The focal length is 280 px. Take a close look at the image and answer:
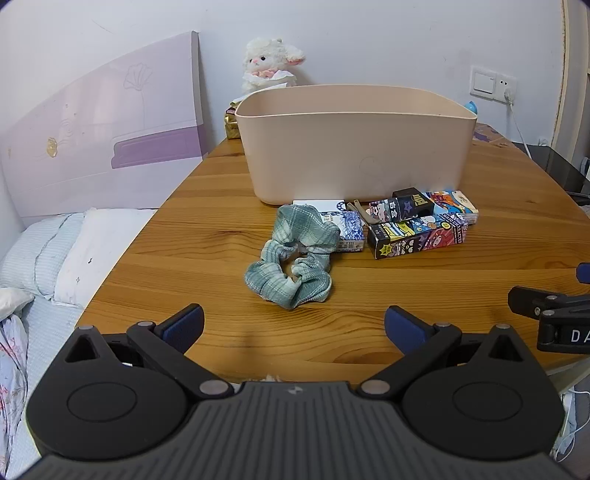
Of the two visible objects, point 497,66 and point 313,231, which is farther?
point 497,66

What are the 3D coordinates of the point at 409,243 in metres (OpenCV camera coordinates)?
(0.109, 0.003, 0.247)

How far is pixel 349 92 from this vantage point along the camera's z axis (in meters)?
0.40

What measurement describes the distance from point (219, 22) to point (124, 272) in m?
0.70

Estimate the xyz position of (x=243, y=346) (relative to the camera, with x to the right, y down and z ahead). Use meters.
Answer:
(-0.039, 0.079, 0.194)

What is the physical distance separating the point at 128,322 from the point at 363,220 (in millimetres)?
256

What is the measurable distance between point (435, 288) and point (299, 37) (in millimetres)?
689

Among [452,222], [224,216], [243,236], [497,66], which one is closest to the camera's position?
[452,222]

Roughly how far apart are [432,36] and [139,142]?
0.91 metres

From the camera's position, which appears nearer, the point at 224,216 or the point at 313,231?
the point at 313,231

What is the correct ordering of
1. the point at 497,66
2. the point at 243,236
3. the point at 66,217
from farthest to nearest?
the point at 66,217, the point at 497,66, the point at 243,236

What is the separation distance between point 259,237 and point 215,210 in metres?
0.09

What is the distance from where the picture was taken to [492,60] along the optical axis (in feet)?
1.64

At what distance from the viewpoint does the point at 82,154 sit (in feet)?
2.51

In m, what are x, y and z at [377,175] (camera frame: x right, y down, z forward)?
(0.090, -0.071, 0.288)

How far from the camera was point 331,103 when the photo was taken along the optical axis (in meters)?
0.41

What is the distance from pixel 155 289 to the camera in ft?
0.80

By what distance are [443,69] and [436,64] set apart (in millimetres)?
22

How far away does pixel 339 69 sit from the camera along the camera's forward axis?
2.056ft

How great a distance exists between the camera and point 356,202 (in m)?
0.31

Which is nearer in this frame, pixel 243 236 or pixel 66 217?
pixel 243 236

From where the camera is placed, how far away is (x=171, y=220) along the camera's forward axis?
13.18 inches

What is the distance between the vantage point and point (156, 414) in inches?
1.81
